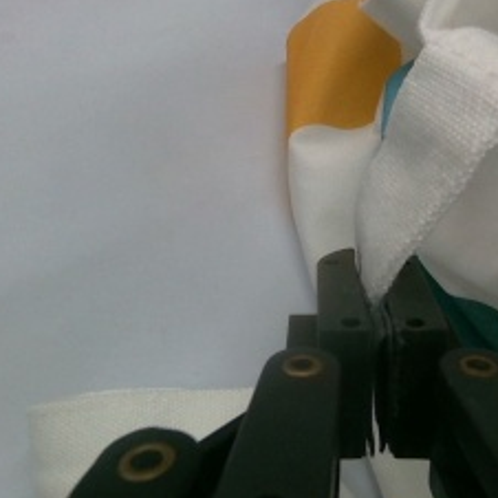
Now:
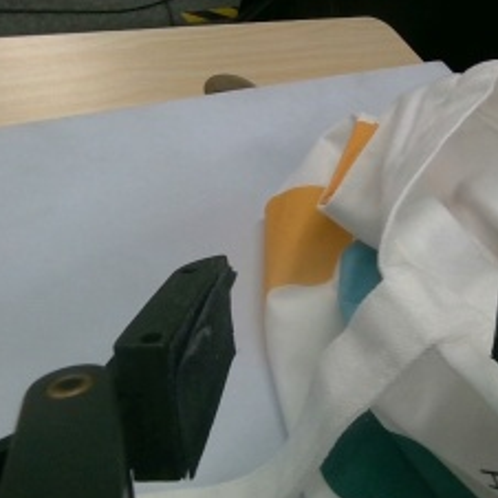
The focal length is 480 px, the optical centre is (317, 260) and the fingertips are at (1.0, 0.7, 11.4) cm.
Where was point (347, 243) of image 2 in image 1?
[394, 66]
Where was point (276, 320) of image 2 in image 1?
[301, 167]
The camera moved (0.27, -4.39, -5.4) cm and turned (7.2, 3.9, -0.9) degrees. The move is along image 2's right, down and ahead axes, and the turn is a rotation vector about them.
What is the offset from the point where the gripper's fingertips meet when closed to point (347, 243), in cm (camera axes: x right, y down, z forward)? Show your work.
Match in image 1: (394, 66)
Lens distortion: small
Corrected for the turn = (394, 66) rotated by (-7.2, -3.9, 0.9) degrees = (361, 135)
Disparity in y = 135 − 243 = -108 px
Pixels from centre = 135 − 260 = -125 px
Depth = (focal length × move down − pixels from centre × move ahead) / disparity = (480 × (-4.39) − (-125) × (-5.4)) / (-108) = (-2107.2 − 675) / (-108) = -2782.2 / (-108) = 25.8 cm
Right of the camera = (x − centre x) × depth / focal length = (347 − 317) × 25.8 / 480 = 1.6 cm
Down from the camera = (y − centre y) × depth / focal length = (243 − 260) × 25.8 / 480 = -0.9 cm
From the fingertips = (right, down, depth) − fingertips = (1.6, -0.9, 25.8) − (1.0, 0.7, 11.4) = (0.6, -1.6, 14.4) cm
Between the fingers? no
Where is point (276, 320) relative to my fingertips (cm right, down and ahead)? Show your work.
Match in image 1: (301, 167)
Lens distortion: small
Corrected for the turn = (301, 167) rotated by (-7.2, -3.9, 0.9) degrees = (270, 228)
Disparity in y = 228 − 320 = -92 px
Pixels from centre = 228 − 260 = -32 px
Depth = (focal length × move down − pixels from centre × move ahead) / disparity = (480 × (-4.39) − (-32) × (-5.4)) / (-92) = (-2107.2 − 172.8) / (-92) = -2280 / (-92) = 24.8 cm
Right of the camera = (x − centre x) × depth / focal length = (276 − 317) × 24.8 / 480 = -2.1 cm
Down from the camera = (y − centre y) × depth / focal length = (320 − 260) × 24.8 / 480 = 3.1 cm
From the fingertips = (right, down, depth) − fingertips = (-2.1, 3.1, 24.8) − (1.0, 0.7, 11.4) = (-3.1, 2.4, 13.4) cm
Between the fingers? no
